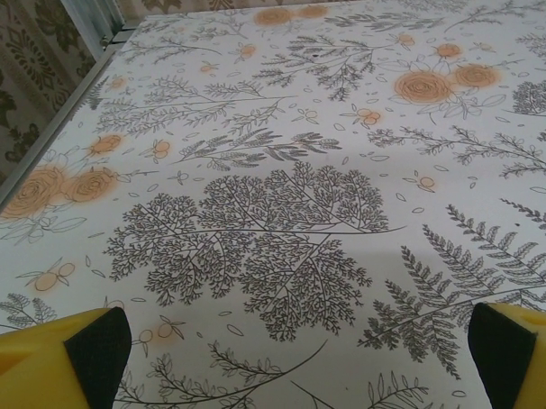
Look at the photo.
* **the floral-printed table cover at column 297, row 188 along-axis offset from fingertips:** 12 centimetres.
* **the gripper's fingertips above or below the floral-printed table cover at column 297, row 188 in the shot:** Below.
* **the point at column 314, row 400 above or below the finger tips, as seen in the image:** Below.
